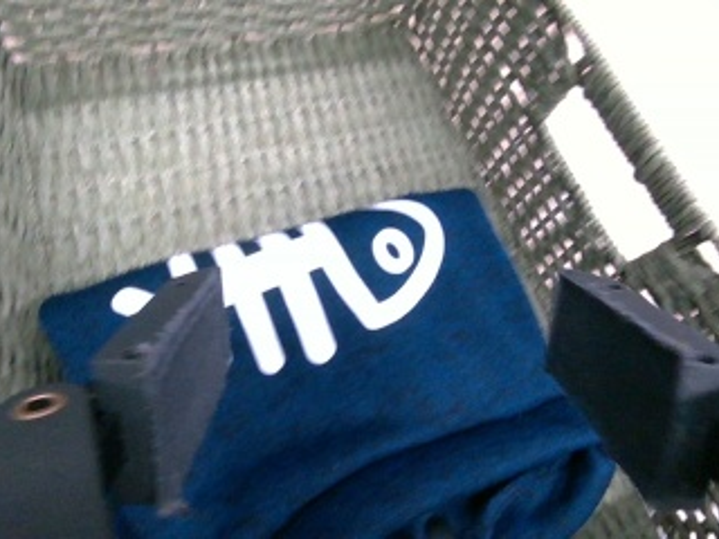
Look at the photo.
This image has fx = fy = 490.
1. please estimate depth for the spot at pixel (596,412)
Report lengths in meters. Round it.
~0.09 metres
2. Distance, the shirt near (410,382) to the basket wall near (210,147)? Report lengths in meters. Round it.
~0.18 metres
3. So how far away from us is the basket wall near (210,147) in this picture? Report lengths in meters. Round it.
~0.29 metres
